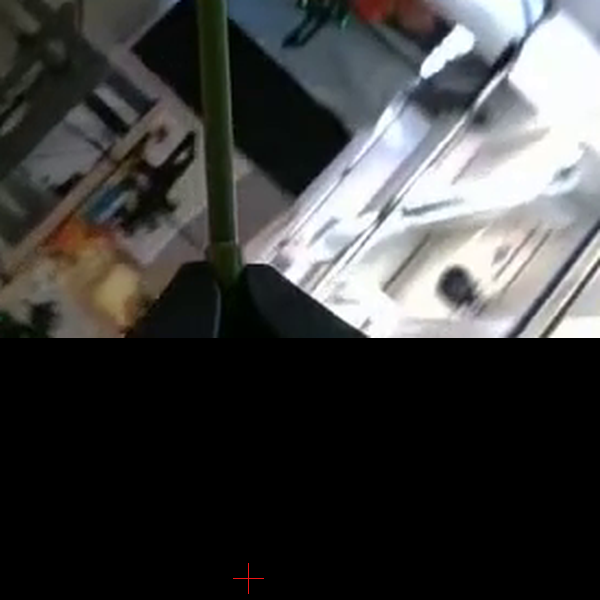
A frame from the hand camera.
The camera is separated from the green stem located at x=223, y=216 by 0.11 meters.
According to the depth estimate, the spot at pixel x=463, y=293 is 4.49 meters from the camera.
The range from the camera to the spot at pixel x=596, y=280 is 3.00 meters.
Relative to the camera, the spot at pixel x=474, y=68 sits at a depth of 4.56 meters.
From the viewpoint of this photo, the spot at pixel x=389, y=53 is 4.58 meters away.
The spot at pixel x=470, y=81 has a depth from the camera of 4.58 meters.
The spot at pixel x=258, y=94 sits 4.68 meters from the camera.
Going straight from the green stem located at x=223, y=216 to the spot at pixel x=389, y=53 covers 4.56 meters.
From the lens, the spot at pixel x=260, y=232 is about 4.75 meters away.
